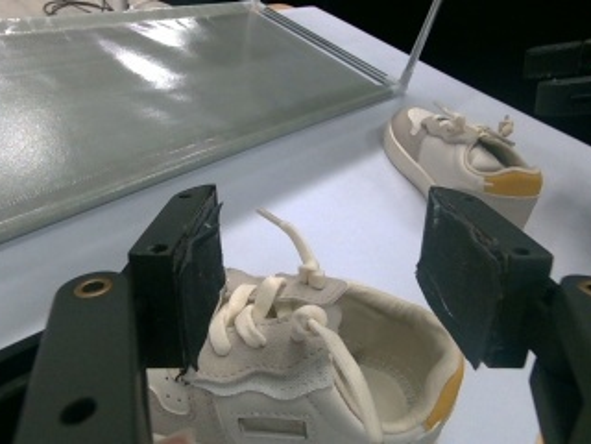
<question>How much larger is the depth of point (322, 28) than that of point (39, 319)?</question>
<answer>around 15 inches</answer>
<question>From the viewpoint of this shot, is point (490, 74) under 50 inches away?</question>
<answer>yes</answer>
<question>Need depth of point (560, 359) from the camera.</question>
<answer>around 3 inches</answer>
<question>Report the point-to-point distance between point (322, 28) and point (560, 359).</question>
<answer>around 23 inches</answer>
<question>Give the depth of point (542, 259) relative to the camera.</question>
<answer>around 3 inches</answer>
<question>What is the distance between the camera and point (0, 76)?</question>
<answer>around 13 inches</answer>
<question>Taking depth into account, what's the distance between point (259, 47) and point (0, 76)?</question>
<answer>around 10 inches</answer>
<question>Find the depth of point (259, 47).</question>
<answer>around 19 inches</answer>
